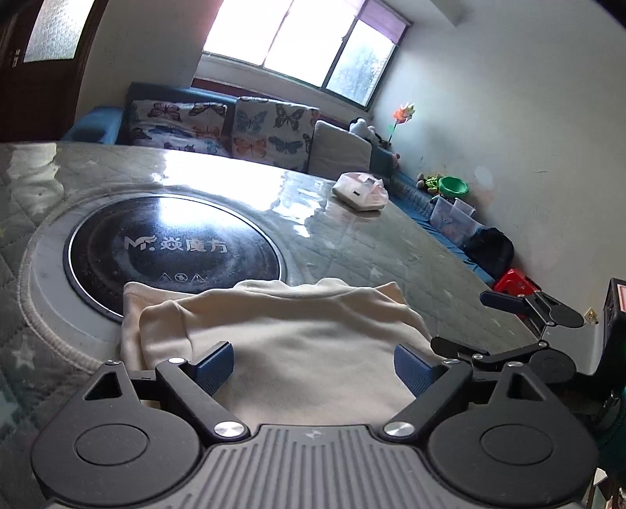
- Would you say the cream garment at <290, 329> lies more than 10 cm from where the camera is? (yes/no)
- Yes
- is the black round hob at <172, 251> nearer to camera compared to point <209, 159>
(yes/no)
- Yes
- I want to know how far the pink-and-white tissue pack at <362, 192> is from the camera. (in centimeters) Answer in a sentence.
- The pink-and-white tissue pack at <362, 192> is at a depth of 57.9 cm.
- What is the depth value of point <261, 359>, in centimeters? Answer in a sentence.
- Point <261, 359> has a depth from the camera of 16.7 cm.
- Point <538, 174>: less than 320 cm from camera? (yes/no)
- Yes
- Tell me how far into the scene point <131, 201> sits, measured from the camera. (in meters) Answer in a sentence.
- Relative to the camera, point <131, 201> sits at a depth of 0.300 m.
